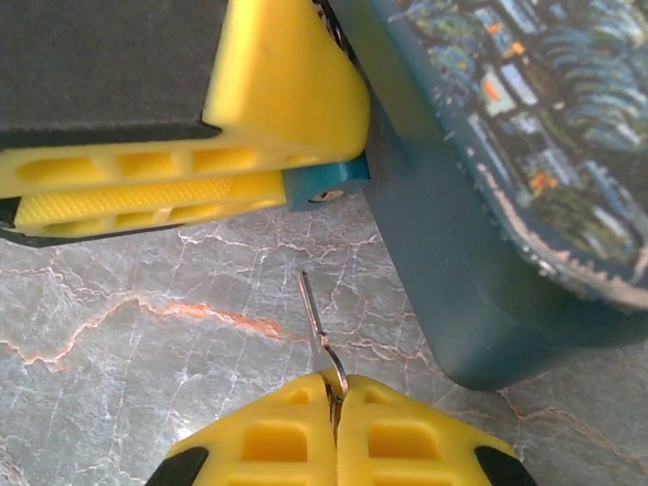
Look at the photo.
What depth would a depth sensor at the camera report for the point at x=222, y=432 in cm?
7 cm
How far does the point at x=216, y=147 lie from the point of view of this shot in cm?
6 cm
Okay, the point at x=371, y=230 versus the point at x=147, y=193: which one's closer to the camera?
the point at x=147, y=193
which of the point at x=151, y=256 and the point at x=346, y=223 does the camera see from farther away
the point at x=151, y=256
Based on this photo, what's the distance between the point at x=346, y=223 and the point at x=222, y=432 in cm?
10 cm
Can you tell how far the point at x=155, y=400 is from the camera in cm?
16 cm
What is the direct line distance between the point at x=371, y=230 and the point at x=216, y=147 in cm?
10 cm
